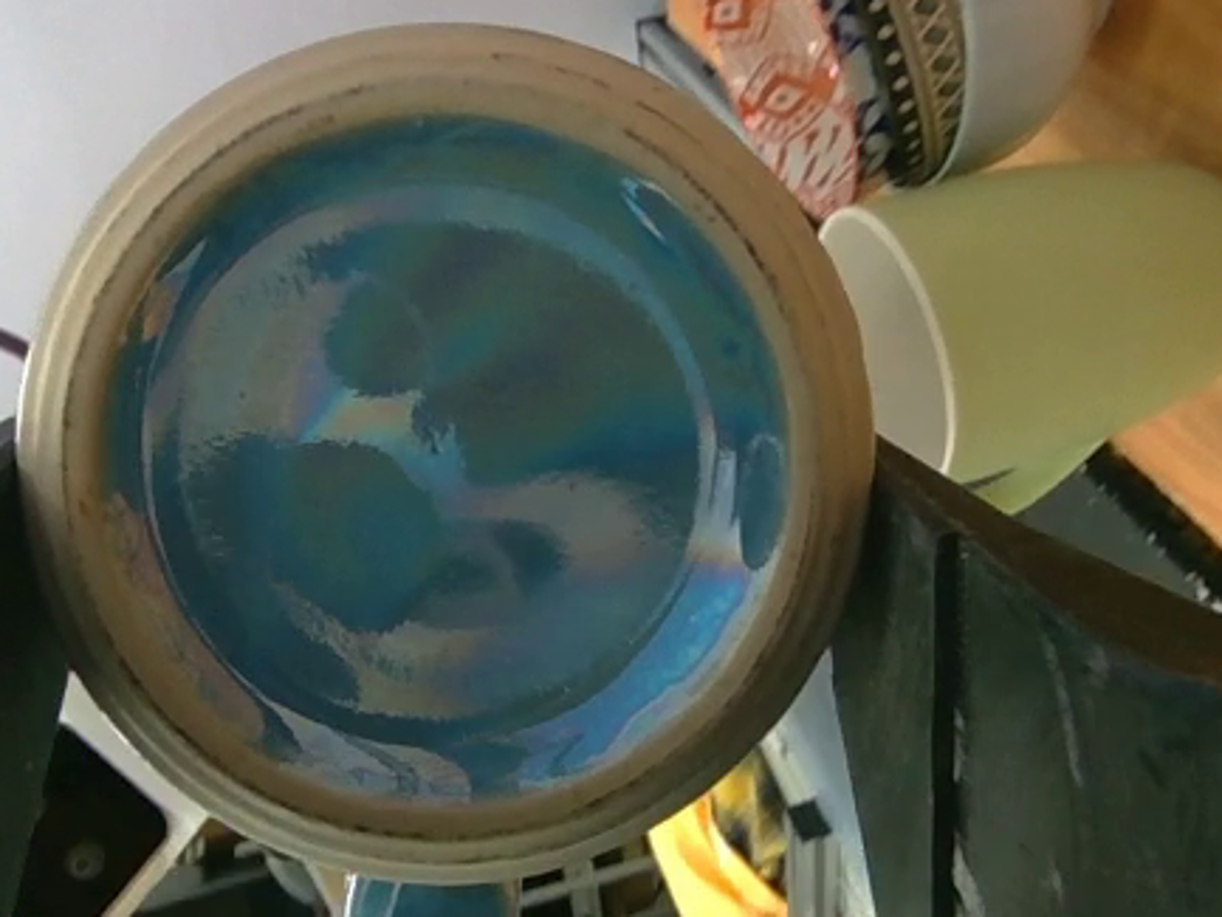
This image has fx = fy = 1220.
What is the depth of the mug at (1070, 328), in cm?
32.4
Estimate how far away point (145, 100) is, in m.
0.797
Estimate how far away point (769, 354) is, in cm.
11.4
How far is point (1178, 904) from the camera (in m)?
0.065
